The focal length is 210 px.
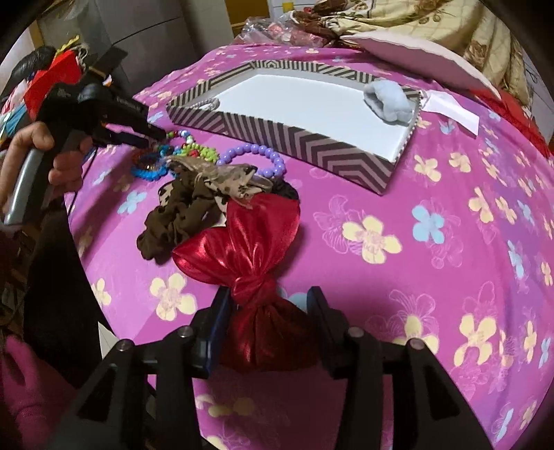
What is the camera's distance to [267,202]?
0.414 ft

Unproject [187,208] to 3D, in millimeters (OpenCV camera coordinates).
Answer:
(-63, -22, 157)

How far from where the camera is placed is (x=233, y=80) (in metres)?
0.328

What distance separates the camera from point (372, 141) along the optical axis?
0.637ft

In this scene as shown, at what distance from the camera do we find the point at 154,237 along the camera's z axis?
144 millimetres

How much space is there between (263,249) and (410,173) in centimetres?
16.4

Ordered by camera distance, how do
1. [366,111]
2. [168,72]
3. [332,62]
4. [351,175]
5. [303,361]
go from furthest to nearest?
[168,72], [332,62], [366,111], [351,175], [303,361]

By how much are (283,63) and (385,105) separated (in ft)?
0.772

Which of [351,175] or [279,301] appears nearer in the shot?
[279,301]

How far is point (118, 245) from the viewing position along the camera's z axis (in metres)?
0.177

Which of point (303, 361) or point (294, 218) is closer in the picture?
point (303, 361)

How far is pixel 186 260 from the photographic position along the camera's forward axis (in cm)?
11.8

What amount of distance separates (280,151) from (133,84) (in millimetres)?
1330

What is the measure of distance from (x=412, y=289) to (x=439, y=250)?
0.144 ft

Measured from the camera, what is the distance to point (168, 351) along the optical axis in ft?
0.204

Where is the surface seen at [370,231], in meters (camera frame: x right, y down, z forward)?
(0.077, -0.004, 0.144)

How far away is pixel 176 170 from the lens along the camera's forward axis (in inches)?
7.42

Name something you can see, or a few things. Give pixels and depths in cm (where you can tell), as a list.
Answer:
- patterned beige bow (225, 176): 14.6 cm
- white box lid (294, 107): 25.0 cm
- fluffy blue-grey scrunchie (387, 100): 18.8 cm
- paper slip (454, 110)
- brown scrunchie (172, 225): 15.2 cm
- shiny red bow (249, 238): 11.5 cm
